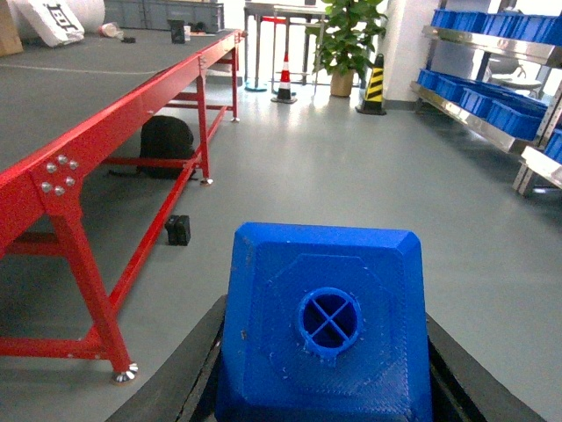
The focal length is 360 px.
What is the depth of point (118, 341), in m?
1.074
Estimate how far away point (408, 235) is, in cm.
8.1
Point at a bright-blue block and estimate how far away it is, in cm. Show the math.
Position in the image: (325, 340)
Endpoints: (225, 322), (425, 322)
Apparent span = 425 − 225 = 200 px
Actual span ≈ 4.2 cm
Distance from the camera = focal length × actual span / apparent span = 360 × 4.2 / 200 = 7.6 cm
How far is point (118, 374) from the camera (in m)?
1.153
